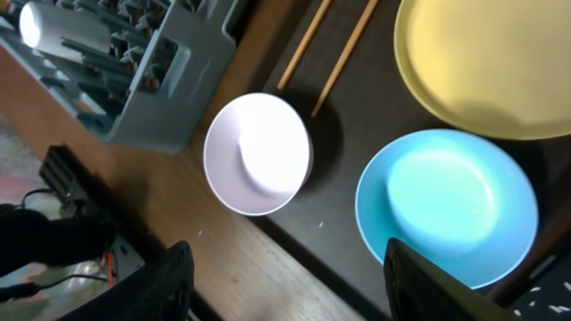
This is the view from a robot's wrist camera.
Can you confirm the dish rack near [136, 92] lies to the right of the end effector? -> Nope
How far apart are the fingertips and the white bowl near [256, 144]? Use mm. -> 242 mm
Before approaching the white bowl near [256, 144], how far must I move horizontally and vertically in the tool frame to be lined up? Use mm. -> Left by 32 mm, down by 50 mm
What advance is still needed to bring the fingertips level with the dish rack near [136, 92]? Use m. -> 0.217 m
